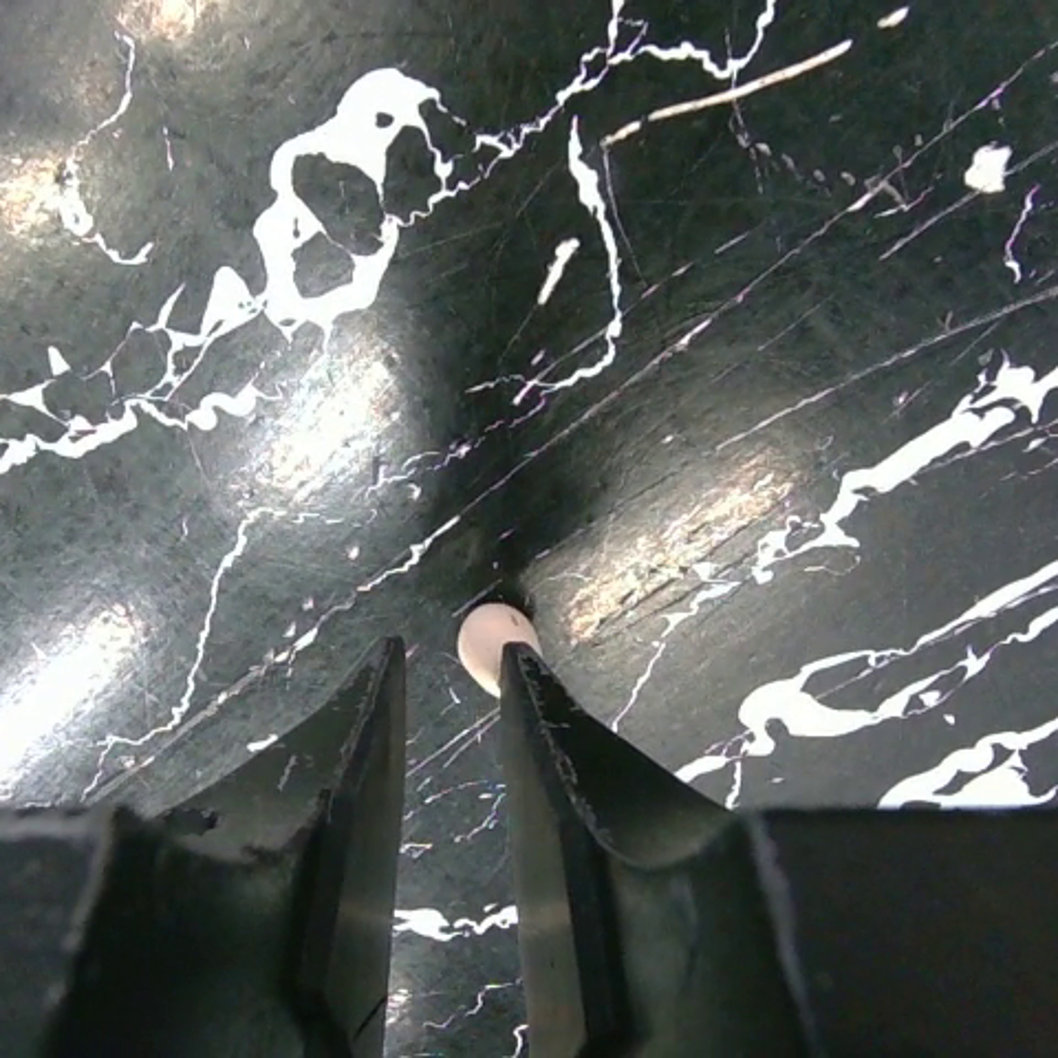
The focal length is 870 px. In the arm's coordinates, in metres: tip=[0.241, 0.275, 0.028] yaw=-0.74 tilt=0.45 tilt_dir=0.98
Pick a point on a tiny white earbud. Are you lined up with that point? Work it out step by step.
Tiny white earbud: at (490, 627)
Spot straight below the gripper: (456, 599)
Gap right in the picture ≈ 0.006 m
Gap up in the picture ≈ -0.002 m
Picture right, in the arm's axes = (cos(yaw), sin(yaw)) = (cos(-0.74), sin(-0.74)) = (0.738, -0.674)
Picture up, in the arm's axes = (-sin(yaw), cos(yaw)) = (0.674, 0.738)
Move = gap right × picture right + gap up × picture up = 0.006 × (0.738, -0.674) + (-0.002) × (0.674, 0.738) = (0.003, -0.006) m
Target = tip + move = (0.241, 0.275) + (0.003, -0.006) = (0.244, 0.269) m
Distance to move = √(0.003² + (-0.006)²) = 0.007 m
Lined up (within 0.02 m)? 0.007 < 0.02, so yes
